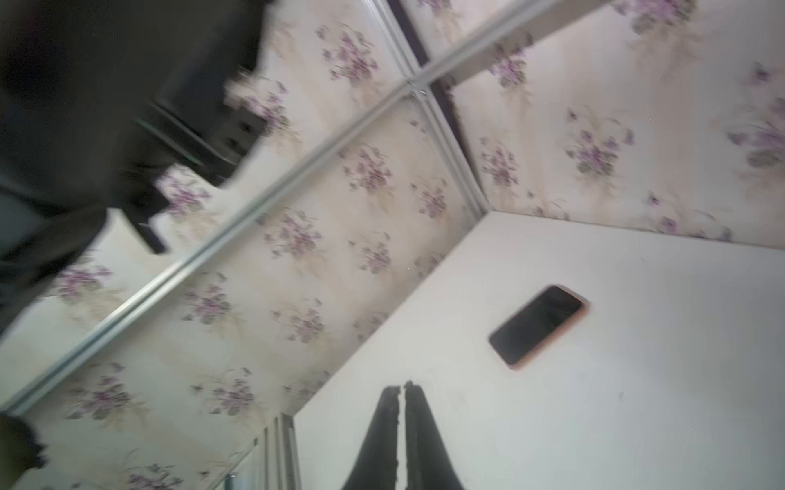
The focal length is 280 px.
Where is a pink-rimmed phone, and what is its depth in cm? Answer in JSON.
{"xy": [537, 325], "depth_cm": 44.5}
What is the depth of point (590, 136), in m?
0.49
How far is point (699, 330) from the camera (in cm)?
33.1
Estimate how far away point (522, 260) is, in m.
0.58
